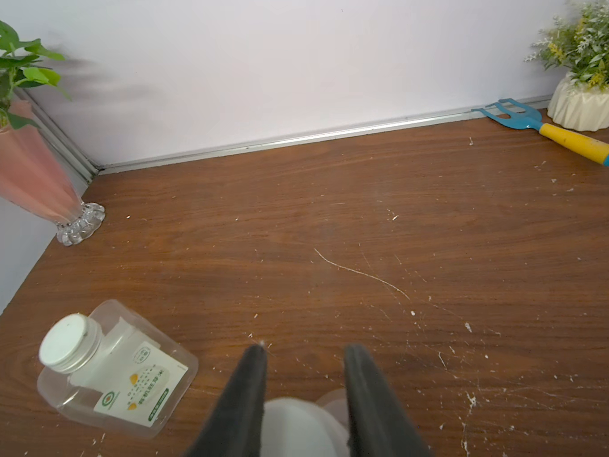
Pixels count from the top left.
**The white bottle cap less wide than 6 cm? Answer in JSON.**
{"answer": true}

